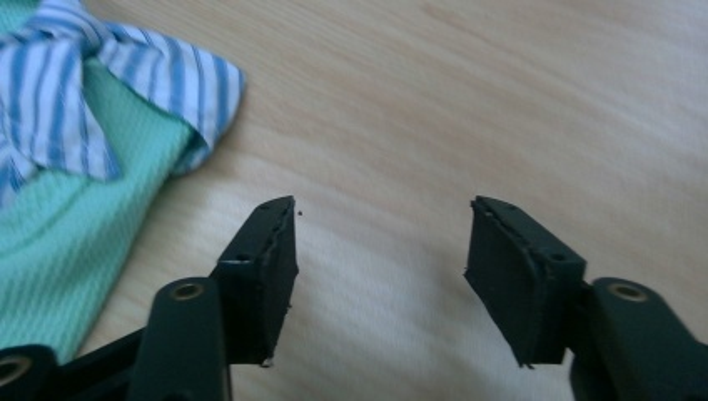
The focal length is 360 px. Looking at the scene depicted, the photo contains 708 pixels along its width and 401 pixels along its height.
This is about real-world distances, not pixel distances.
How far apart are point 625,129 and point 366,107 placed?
0.339 feet

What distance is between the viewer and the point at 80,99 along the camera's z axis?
0.122 meters

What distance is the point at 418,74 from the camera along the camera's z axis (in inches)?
6.01

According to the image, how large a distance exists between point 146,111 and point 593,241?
0.165 metres

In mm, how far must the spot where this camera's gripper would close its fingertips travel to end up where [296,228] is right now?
30

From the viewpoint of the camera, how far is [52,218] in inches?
4.44

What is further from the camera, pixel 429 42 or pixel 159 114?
pixel 429 42

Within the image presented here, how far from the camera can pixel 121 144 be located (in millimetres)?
126

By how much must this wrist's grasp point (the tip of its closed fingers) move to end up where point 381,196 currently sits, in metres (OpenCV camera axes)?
(0.001, -0.008, 0.016)

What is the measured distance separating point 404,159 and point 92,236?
10.5 cm

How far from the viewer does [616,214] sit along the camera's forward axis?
128mm

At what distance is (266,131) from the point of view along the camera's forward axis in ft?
0.457

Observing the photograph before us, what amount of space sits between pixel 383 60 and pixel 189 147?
0.086 meters

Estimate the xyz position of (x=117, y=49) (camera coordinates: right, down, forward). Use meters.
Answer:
(-0.091, -0.058, 0.139)

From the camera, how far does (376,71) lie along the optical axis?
15.3cm

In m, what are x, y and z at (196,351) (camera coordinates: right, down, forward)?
(-0.022, 0.022, 0.051)

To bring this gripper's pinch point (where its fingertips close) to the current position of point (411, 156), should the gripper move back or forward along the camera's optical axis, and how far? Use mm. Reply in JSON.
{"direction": "forward", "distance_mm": 23}

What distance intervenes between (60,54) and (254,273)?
0.123m

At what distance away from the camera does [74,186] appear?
0.117 m

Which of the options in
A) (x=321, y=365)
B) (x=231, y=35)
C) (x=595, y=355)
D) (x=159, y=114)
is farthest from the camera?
(x=231, y=35)

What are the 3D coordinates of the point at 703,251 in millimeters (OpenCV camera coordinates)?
(119, 17, 123)

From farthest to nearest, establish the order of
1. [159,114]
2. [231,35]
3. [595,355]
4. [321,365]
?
[231,35], [159,114], [321,365], [595,355]

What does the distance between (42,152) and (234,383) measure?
0.096 m

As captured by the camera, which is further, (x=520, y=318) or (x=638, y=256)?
(x=638, y=256)

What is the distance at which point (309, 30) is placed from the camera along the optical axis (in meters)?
0.162

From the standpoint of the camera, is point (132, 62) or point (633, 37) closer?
point (132, 62)

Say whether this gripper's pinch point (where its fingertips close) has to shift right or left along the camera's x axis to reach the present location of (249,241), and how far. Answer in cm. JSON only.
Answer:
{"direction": "left", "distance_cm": 3.0}
